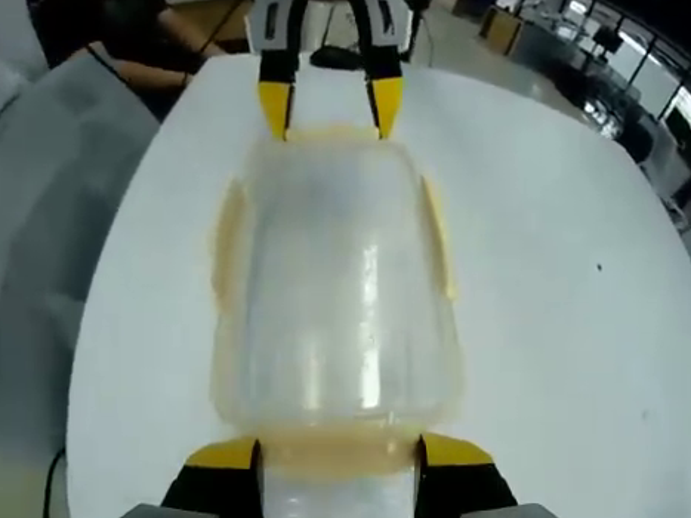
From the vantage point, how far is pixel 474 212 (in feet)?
1.074

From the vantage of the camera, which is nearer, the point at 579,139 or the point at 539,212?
the point at 539,212

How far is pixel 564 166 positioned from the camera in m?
0.452

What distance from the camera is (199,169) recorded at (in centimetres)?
31.0

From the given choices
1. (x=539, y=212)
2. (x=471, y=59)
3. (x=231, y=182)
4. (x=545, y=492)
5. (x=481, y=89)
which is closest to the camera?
(x=545, y=492)

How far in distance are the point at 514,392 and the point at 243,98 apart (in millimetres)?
490

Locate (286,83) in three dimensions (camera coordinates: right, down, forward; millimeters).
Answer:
(-36, -113, 176)

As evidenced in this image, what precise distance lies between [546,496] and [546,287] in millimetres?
213

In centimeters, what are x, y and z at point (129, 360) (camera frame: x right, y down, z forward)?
(-16.9, 7.5, 19.3)

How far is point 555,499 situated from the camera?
0.166 metres

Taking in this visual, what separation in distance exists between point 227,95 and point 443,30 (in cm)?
451.3

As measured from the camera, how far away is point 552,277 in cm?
29.7

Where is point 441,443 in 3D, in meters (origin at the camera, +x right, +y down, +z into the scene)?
(0.033, 0.062, 0.090)

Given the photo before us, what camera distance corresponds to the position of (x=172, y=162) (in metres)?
0.314

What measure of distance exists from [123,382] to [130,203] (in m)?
0.190

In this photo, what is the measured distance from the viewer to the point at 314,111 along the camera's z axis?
15.51 inches

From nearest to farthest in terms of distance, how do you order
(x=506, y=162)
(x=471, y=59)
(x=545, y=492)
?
(x=545, y=492), (x=506, y=162), (x=471, y=59)

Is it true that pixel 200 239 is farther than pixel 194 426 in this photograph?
Yes

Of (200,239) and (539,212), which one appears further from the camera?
(539,212)

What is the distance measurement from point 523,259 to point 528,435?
18.3 cm

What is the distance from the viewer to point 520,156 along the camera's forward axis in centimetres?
42.4

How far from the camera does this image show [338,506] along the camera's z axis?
0.161 m

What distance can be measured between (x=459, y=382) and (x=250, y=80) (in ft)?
1.670
